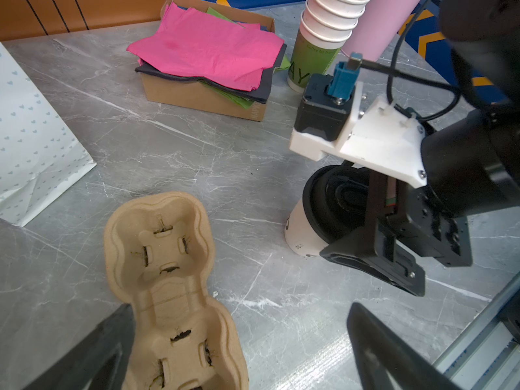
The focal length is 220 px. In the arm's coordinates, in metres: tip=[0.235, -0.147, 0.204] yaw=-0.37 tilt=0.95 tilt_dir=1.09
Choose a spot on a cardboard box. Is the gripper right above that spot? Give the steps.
Cardboard box: at (192, 95)
Spot straight below the gripper: (219, 313)
Gap right in the picture ≈ -0.053 m
Gap up in the picture ≈ 0.296 m
Picture right, in the arm's axes = (cos(yaw), sin(yaw)) = (cos(-0.37), sin(-0.37)) = (0.932, -0.362)
Picture up, in the arm's axes = (-sin(yaw), cos(yaw)) = (0.362, 0.932)
Move = gap right · picture right + gap up · picture up = -0.053 · (0.932, -0.362) + 0.296 · (0.362, 0.932) = (0.058, 0.295) m
New position = tip + move = (0.235, -0.147) + (0.058, 0.295) = (0.293, 0.148) m
Distance to move = √(0.058² + 0.295²) = 0.301 m
Lined up (within 0.02 m)? 0.301 ≥ 0.02, so no
